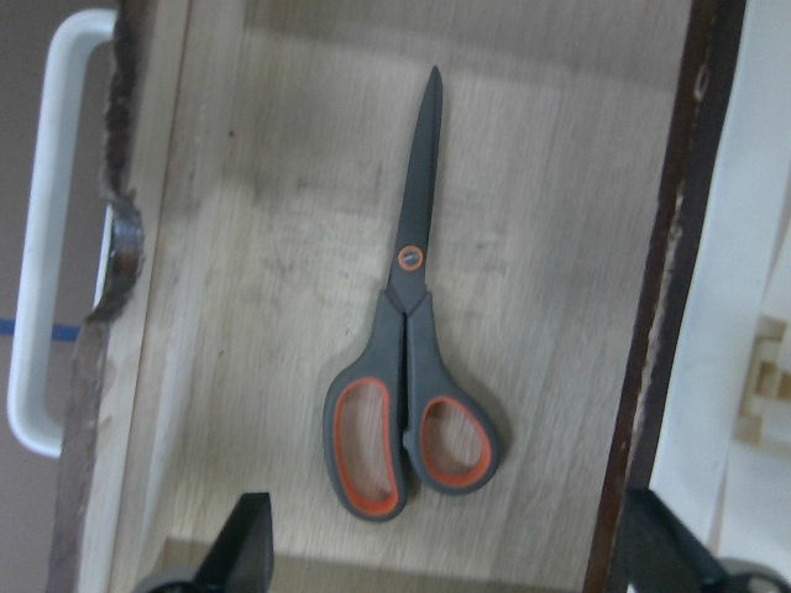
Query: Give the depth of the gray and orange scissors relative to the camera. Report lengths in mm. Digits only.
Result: 259
